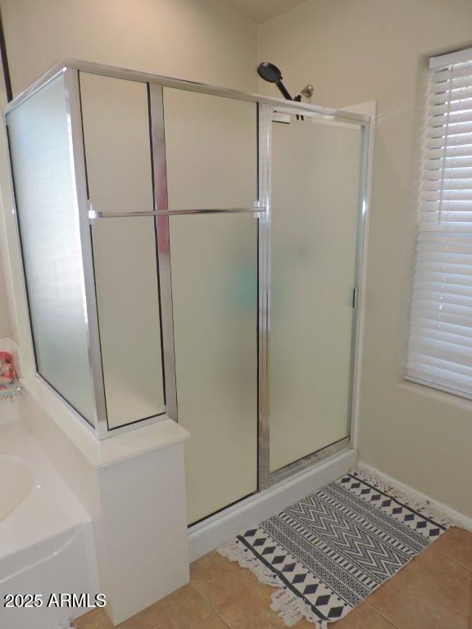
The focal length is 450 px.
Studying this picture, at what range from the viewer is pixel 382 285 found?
220 cm

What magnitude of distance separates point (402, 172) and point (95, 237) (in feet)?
4.66

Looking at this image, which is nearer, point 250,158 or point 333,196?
point 250,158

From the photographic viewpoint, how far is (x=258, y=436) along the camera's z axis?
6.57 feet

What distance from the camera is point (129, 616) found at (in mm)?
1587

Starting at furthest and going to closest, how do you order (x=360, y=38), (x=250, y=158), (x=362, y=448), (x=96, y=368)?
(x=362, y=448) > (x=360, y=38) > (x=250, y=158) > (x=96, y=368)

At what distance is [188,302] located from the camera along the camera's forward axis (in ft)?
5.41

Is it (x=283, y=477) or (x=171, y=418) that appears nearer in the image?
(x=171, y=418)

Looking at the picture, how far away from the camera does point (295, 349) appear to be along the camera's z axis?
2.09 m

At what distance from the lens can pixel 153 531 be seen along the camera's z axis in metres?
1.58

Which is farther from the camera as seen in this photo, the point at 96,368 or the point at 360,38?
the point at 360,38

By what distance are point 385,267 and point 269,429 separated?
95 centimetres

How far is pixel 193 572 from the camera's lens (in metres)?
1.79

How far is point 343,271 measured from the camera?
87.5 inches

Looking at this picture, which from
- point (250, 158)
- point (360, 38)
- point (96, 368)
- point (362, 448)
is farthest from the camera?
point (362, 448)

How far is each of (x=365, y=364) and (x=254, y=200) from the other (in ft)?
3.61

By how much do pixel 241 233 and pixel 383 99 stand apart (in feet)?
3.20

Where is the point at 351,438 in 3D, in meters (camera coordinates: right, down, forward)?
(0.63, 0.68, 2.46)

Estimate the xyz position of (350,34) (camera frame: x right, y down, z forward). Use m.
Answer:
(0.53, -1.31, 2.10)

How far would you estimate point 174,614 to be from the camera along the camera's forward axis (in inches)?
63.3

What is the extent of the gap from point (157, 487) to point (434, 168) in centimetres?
175

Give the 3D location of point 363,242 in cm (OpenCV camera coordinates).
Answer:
(63, -36, 224)

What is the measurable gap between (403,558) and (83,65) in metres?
2.12
